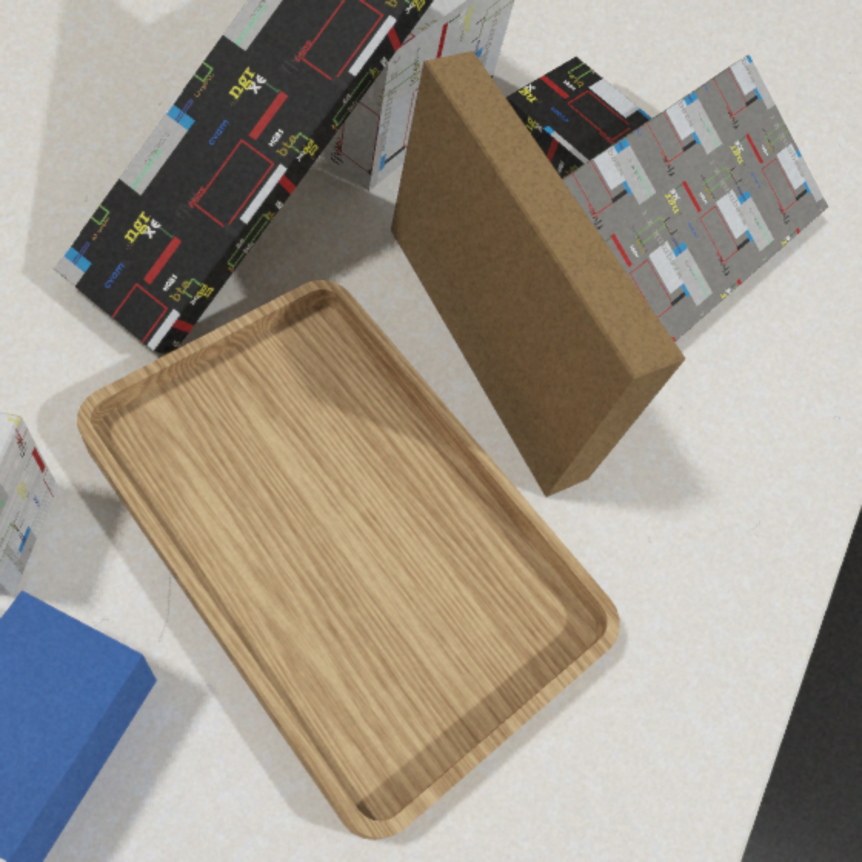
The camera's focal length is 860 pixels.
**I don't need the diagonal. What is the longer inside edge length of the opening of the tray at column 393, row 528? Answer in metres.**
0.170 m

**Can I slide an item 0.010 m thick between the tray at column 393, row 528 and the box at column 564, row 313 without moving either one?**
Yes

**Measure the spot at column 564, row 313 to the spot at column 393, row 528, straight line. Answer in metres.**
0.099 m

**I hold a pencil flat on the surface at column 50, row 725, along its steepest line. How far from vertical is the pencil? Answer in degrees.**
90°

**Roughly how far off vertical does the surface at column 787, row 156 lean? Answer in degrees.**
64°

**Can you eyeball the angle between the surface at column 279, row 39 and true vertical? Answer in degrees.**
59°

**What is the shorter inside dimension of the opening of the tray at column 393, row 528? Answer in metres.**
0.105 m

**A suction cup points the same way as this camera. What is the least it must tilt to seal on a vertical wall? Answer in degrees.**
61°

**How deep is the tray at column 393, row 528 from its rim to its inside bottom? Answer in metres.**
0.011 m

